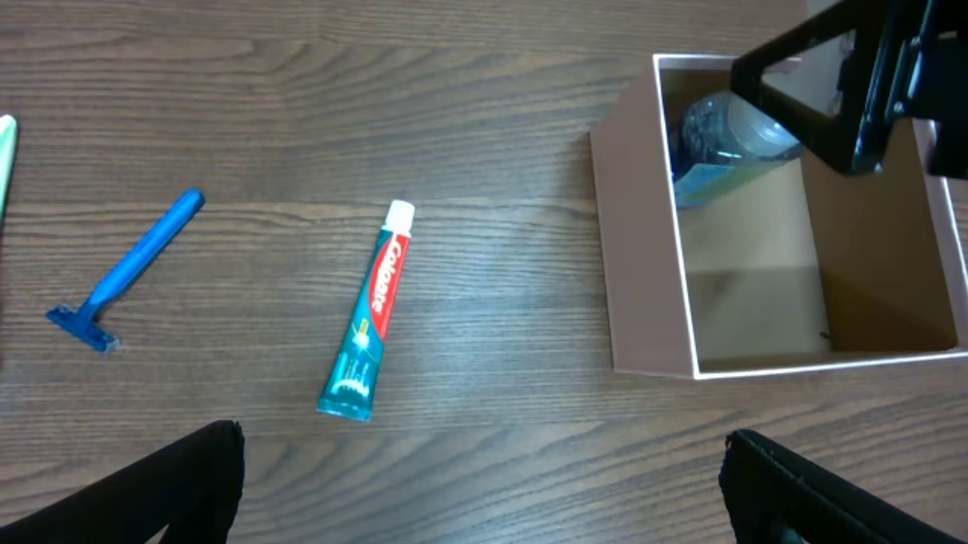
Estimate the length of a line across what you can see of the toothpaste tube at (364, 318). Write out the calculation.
Actual span ≈ 13.7 cm
Endpoints: (343, 415), (388, 210)
Span in pixels = √((388 − 343)² + (415 − 210)²) = 210 px
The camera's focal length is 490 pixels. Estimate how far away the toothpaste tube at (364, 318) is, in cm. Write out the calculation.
Distance = focal length × actual span ÷ span in pixels = 490 × 13.7 ÷ 210 = 32.0 cm
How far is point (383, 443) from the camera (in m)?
0.322
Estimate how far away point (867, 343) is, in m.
0.353
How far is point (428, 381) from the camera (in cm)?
33.3
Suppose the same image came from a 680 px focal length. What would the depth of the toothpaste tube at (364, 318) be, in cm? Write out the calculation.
Distance = focal length × actual span ÷ span in pixels = 680 × 13.7 ÷ 210 = 44.4 cm
